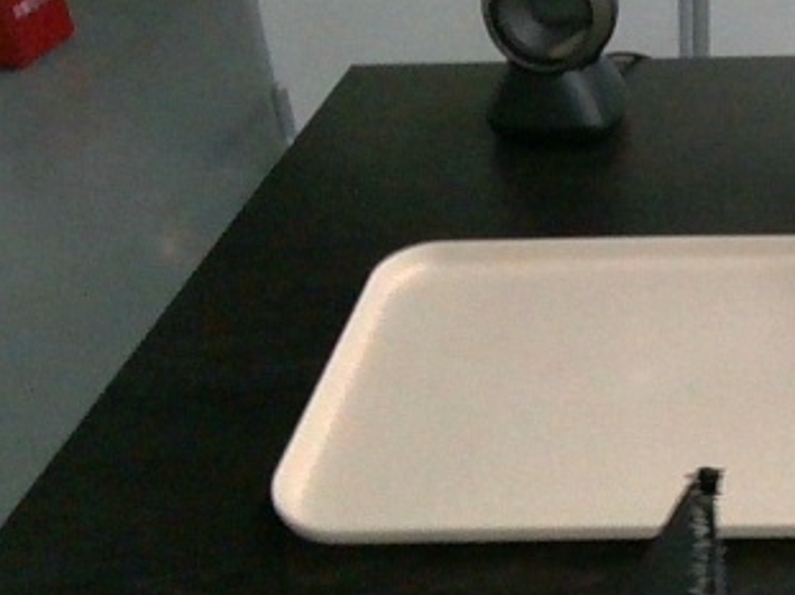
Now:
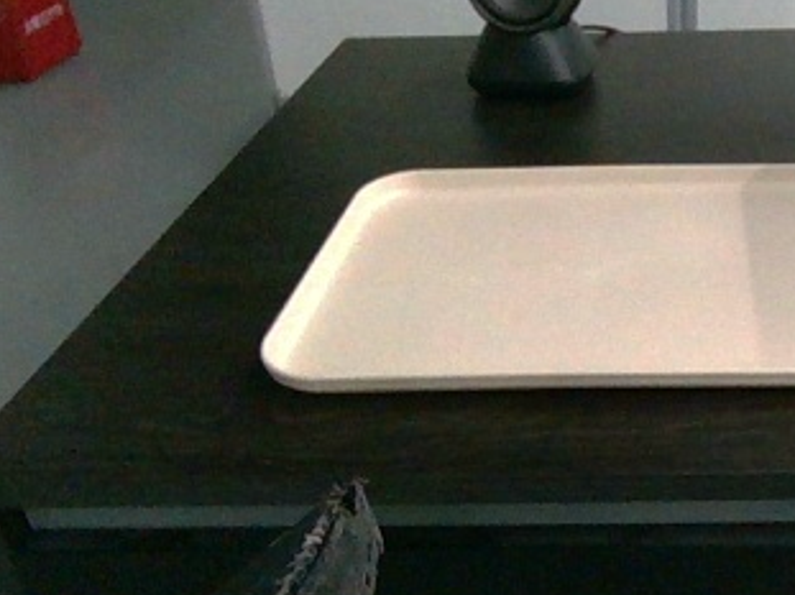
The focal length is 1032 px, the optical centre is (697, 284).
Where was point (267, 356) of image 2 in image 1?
[279, 495]
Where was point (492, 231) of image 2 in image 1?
[525, 319]
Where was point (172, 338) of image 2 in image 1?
[171, 462]
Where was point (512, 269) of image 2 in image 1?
[551, 371]
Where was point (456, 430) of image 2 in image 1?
[500, 593]
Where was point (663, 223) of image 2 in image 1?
[716, 309]
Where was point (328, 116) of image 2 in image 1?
[337, 165]
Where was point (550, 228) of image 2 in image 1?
[591, 315]
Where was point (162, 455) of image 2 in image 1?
out of view
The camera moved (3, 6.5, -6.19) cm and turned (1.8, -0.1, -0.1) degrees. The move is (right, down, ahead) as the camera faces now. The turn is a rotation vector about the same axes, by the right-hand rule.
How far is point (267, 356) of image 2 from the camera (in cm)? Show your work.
Same point in image 1: (279, 495)
Lens distortion: small
Without the rotation = (279, 495) rotated by (-1.8, 0.1, 0.1) degrees = (278, 528)
Disparity in y = 528 − 356 = 172 px
Pixels from centre = 528 − 284 = 244 px
Depth = (focal length × move down − pixels from centre × move ahead) / disparity = (1032 × 6.5 − 244 × (-6.19)) / 172 = (6708 − (-1510.36)) / 172 = 8218.36 / 172 = 47.8 cm
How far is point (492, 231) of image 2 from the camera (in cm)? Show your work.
Same point in image 1: (525, 319)
Lens distortion: small
Without the rotation = (525, 319) rotated by (-1.8, 0.1, 0.1) degrees = (526, 351)
Disparity in y = 351 − 231 = 120 px
Pixels from centre = 351 − 284 = 67 px
Depth = (focal length × move down − pixels from centre × move ahead) / disparity = (1032 × 6.5 − 67 × (-6.19)) / 120 = (6708 − (-414.73)) / 120 = 7122.73 / 120 = 59.4 cm
